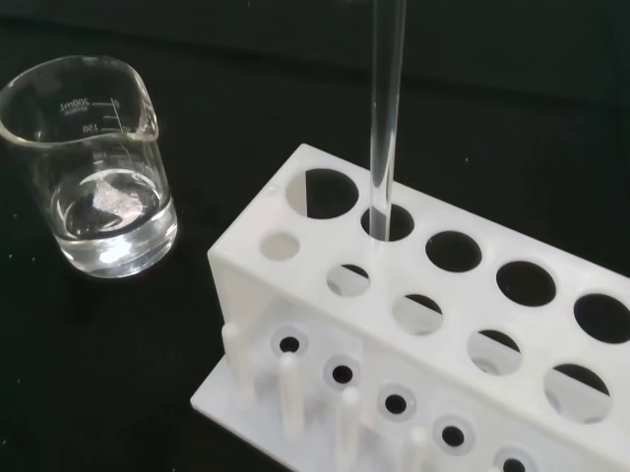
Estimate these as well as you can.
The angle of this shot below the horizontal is 51 deg.
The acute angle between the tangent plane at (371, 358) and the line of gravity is 4 deg.
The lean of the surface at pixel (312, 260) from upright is 89 deg.
